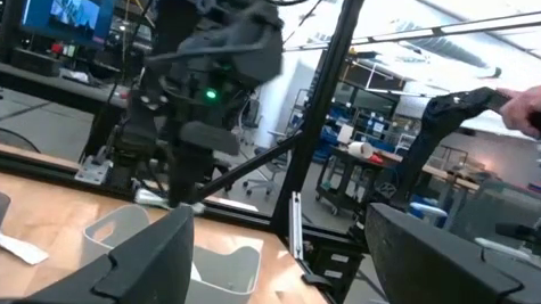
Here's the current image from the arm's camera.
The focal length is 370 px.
Question: Depth comparison between the surface at (x=29, y=292) and the surface at (x=409, y=33): which is farther?
Answer: The surface at (x=409, y=33).

Question: Please identify which of the surface at (x=38, y=95) and the surface at (x=230, y=38) is nearest the camera.
Answer: The surface at (x=230, y=38).

Question: what is distance of the surface at (x=524, y=55) to the camera
A rough figure will do.
Answer: Around 501 centimeters.

Question: For this image, determine the depth of the surface at (x=420, y=95). A rough figure will do.
Answer: Around 514 centimeters.

Question: How far does the surface at (x=409, y=33) sit from the surface at (x=524, y=55)? A rough figure will do.
Answer: Around 167 centimeters.

Question: How far is the surface at (x=306, y=149) from me, looking through this camera? A rough figure will do.
Answer: Around 81 centimeters.

Question: In the actual world, the surface at (x=38, y=95) is how far from the surface at (x=306, y=149)? A rough figure will do.
Answer: Around 83 centimeters.

